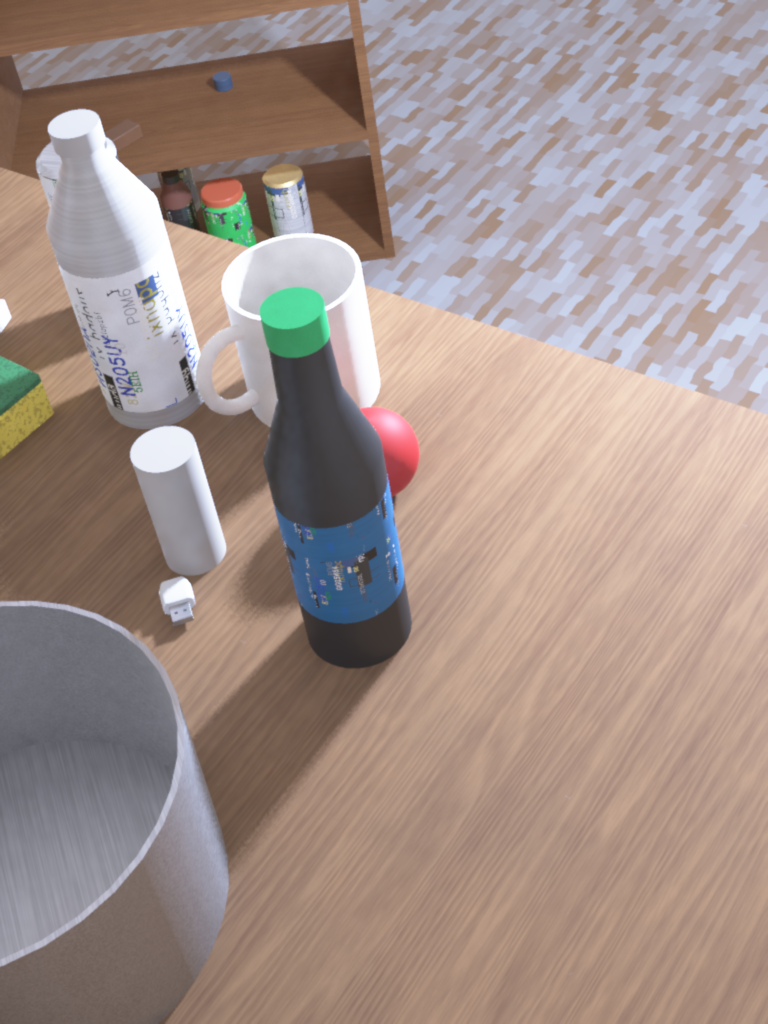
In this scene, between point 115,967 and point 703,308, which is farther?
point 703,308

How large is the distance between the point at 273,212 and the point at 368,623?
5.711ft

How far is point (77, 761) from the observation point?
31.31 inches

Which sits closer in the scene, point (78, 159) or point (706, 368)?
point (78, 159)

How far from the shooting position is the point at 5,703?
77.9 centimetres

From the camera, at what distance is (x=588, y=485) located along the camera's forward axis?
89.4cm

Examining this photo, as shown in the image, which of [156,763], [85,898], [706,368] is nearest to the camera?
[85,898]

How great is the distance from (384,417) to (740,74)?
2071 mm

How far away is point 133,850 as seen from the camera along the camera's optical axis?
2.470 feet

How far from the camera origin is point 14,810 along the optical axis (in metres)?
0.78

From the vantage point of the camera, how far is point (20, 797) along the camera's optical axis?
784 mm

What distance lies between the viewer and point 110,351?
0.93 metres

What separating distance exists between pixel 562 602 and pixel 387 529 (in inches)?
5.07

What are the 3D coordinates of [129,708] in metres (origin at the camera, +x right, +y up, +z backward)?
(-0.131, -0.101, -0.764)

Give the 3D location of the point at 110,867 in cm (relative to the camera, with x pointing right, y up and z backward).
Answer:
(-13.8, -17.9, -74.8)

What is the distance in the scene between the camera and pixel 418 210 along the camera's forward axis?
2.53 meters

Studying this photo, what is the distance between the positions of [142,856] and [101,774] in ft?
0.57
